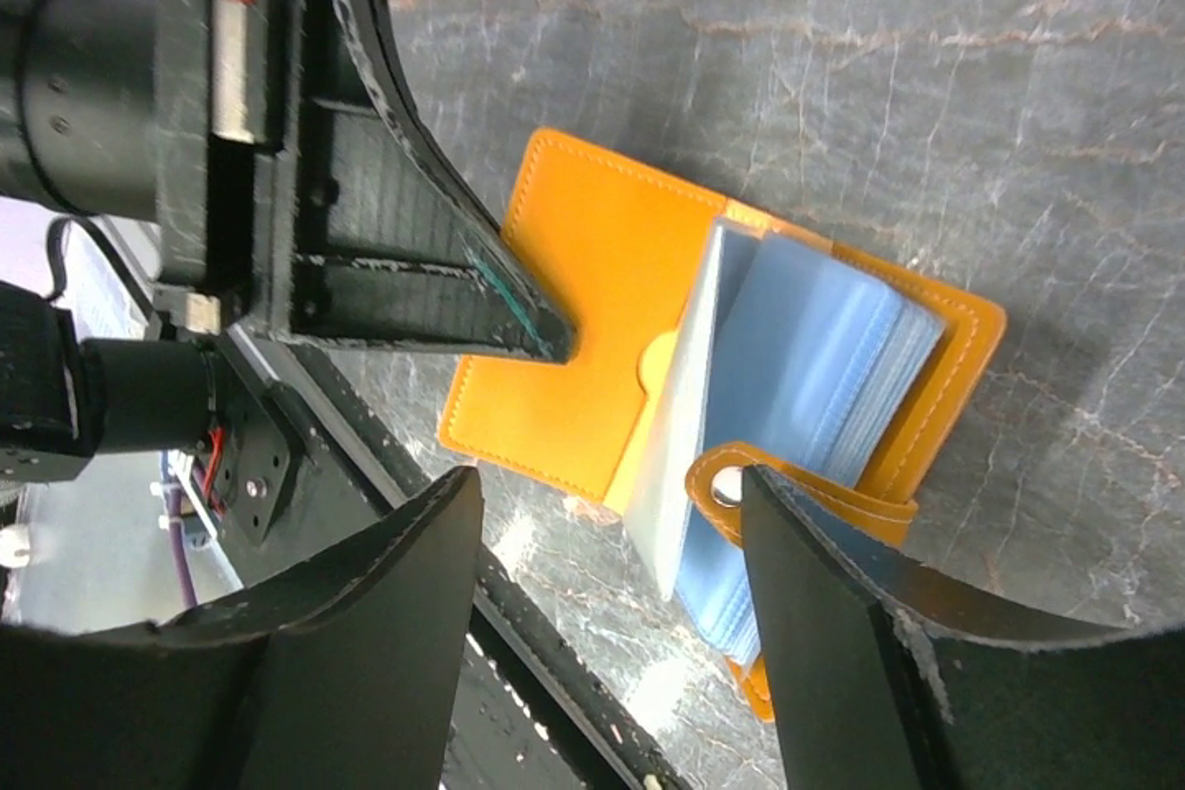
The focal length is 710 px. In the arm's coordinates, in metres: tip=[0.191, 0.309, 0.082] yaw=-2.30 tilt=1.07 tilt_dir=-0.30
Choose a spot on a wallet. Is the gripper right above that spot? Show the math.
Wallet: at (608, 221)
Where the gripper would land: (676, 472)
Gap right in the image ≈ -0.029 m
Gap up in the image ≈ 0.068 m
Image right, in the arm's axes = (cos(yaw), sin(yaw)) = (cos(-2.30), sin(-2.30)) = (-0.666, -0.746)
Image up, in the arm's axes = (-sin(yaw), cos(yaw)) = (0.746, -0.666)
Move = gap right * image right + gap up * image up = -0.029 * (-0.666, -0.746) + 0.068 * (0.746, -0.666) = (0.070, -0.024) m
Target = tip + move = (0.191, 0.309) + (0.070, -0.024) = (0.261, 0.285) m
Length of the move = sqrt(0.070^2 + (-0.024)^2) = 0.074 m
Lined up (within 0.02 m)? 0.074 >= 0.02, so no
